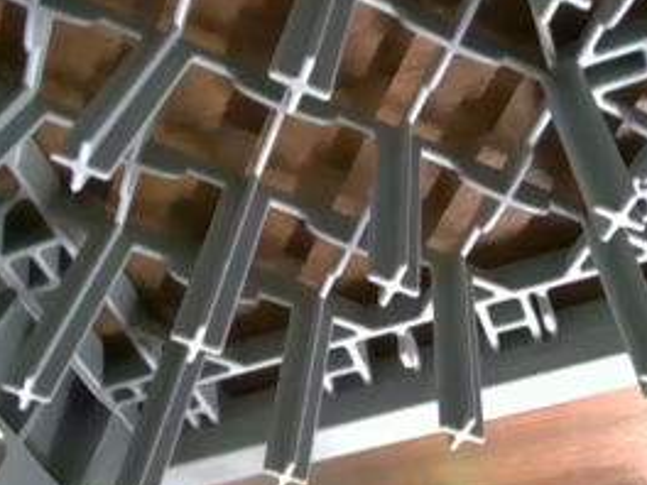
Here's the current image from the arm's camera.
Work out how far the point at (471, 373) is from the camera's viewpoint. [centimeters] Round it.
The camera is 23 centimeters from the point at (471, 373).
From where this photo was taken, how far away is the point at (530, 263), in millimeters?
Roughly 283 millimeters from the viewpoint.
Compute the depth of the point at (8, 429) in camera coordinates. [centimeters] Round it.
It's roughly 28 centimeters from the lens.
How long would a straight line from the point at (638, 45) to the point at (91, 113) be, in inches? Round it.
My estimate is 6 inches.
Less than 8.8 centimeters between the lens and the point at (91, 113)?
Nope.
